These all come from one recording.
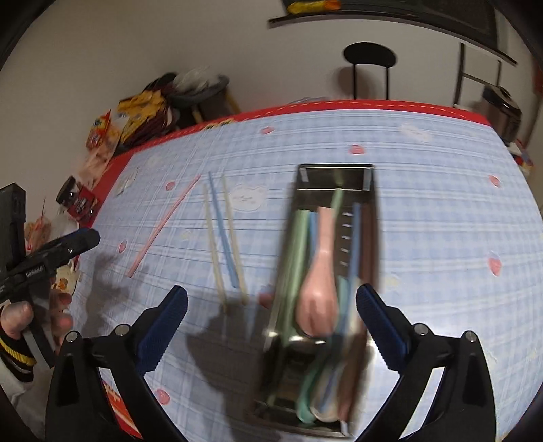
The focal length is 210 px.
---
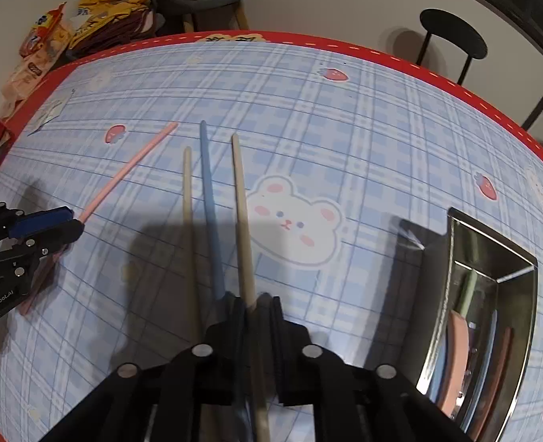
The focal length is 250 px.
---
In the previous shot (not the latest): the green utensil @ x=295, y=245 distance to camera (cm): 21.8
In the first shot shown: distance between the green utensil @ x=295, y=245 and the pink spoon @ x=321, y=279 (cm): 4.6
